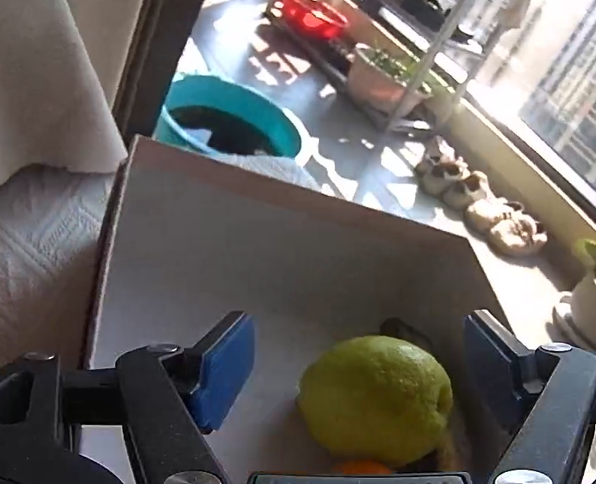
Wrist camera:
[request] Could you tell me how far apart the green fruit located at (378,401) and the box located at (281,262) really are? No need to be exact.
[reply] 11 centimetres
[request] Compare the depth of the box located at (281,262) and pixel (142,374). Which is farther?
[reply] the box located at (281,262)
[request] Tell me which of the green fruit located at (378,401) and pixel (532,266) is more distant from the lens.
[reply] pixel (532,266)
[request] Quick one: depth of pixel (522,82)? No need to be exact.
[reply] 204 centimetres
